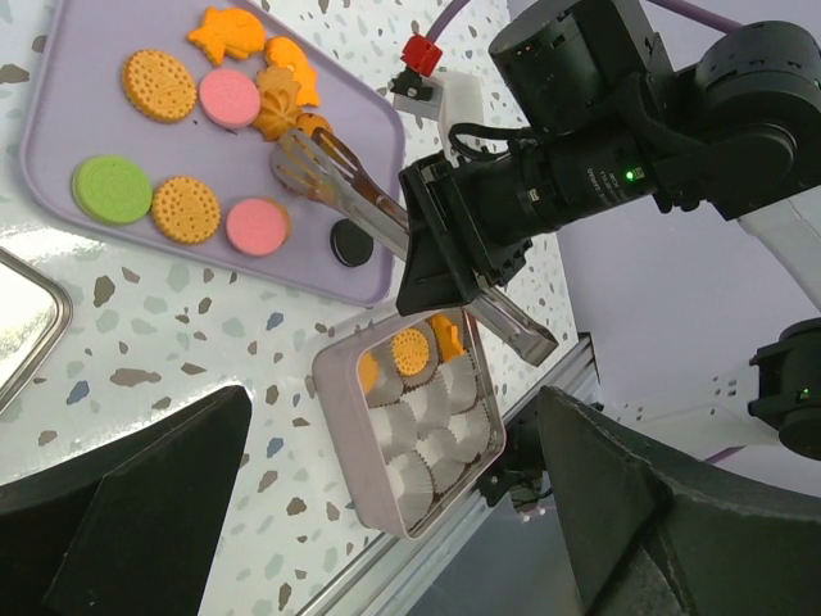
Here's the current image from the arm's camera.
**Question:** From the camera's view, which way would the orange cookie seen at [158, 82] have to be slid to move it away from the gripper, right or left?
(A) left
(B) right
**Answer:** (A) left

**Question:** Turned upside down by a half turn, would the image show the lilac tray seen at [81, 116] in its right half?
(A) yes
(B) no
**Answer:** (A) yes

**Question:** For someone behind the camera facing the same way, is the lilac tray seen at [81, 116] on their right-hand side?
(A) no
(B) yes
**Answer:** (A) no

